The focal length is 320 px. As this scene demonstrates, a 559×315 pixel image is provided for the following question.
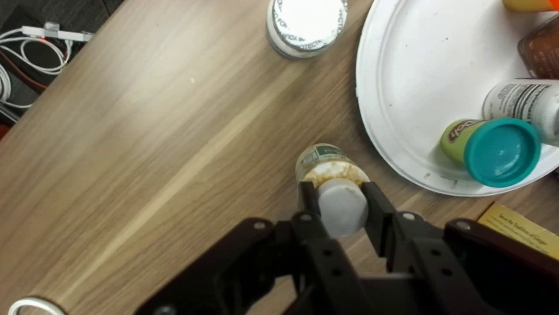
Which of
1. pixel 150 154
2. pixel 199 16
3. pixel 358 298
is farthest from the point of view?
pixel 150 154

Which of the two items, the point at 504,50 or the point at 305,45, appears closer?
the point at 305,45

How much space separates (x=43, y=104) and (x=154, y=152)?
0.304 ft

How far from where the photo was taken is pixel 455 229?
4.64 inches

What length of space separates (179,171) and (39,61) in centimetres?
133.2

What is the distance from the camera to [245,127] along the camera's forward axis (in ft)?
0.883

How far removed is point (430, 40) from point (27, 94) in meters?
1.526

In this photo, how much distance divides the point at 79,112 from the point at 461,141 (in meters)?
0.301

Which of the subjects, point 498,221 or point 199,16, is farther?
point 498,221

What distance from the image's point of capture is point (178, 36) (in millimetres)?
247

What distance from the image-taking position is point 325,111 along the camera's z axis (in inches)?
10.57

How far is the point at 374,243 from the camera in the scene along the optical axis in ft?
0.483

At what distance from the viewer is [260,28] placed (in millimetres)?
248

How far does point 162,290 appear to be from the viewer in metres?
0.088

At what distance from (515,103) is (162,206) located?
0.295 m

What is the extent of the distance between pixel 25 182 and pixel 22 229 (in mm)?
47

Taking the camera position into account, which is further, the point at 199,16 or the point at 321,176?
the point at 199,16

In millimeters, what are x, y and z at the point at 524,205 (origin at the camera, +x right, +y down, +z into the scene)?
(231, 43, 304)

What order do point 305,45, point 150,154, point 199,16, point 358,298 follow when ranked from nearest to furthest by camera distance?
1. point 358,298
2. point 305,45
3. point 199,16
4. point 150,154

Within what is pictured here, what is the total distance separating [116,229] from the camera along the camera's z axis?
28.9 cm

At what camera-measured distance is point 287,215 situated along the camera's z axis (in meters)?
0.294

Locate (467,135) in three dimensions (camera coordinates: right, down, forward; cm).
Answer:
(13.9, -1.8, 24.0)

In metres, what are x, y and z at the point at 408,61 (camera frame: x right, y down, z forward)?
(0.103, -0.079, 0.257)
